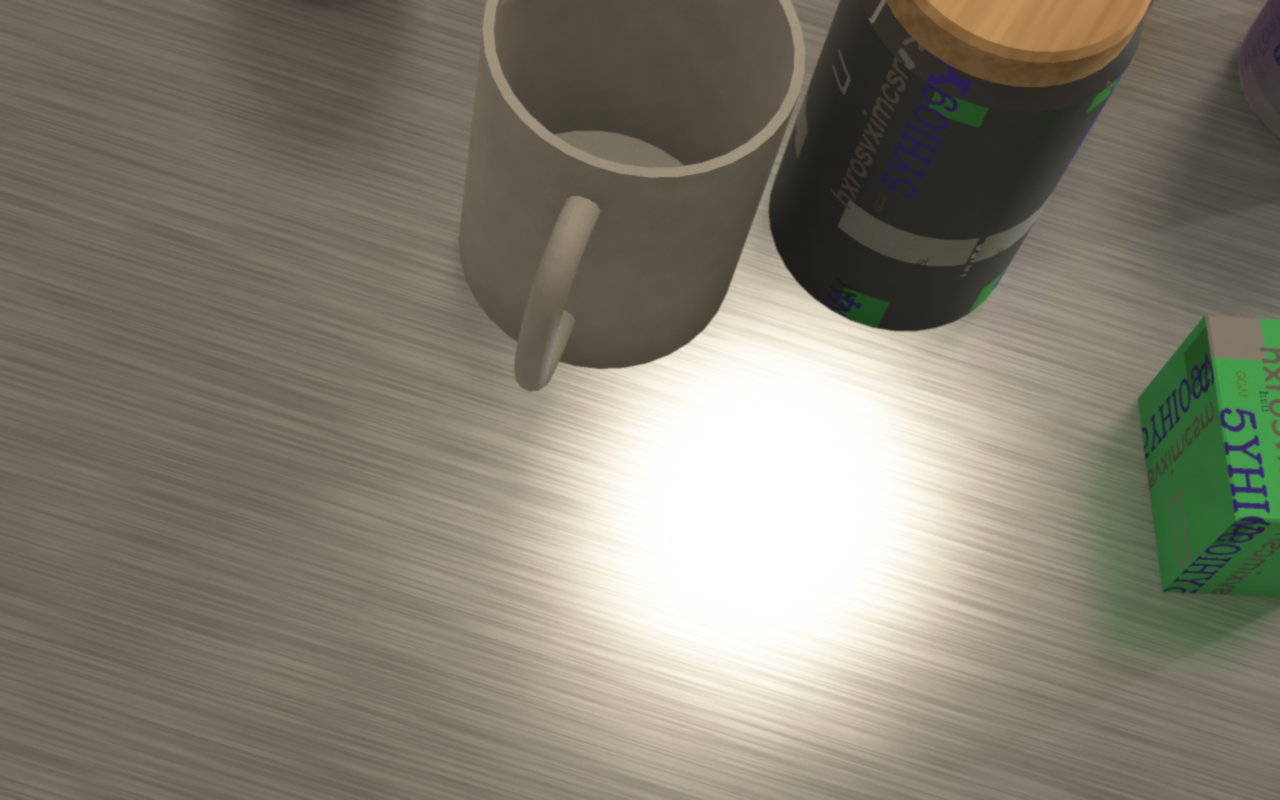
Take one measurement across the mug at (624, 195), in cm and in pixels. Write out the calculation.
Actual span ≈ 9.2 cm
Edge pixels: (463, 195), (761, 195)
Span in the image = 761 - 463 = 298 px
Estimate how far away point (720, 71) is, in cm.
62.1
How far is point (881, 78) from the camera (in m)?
0.556
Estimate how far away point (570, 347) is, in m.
0.628
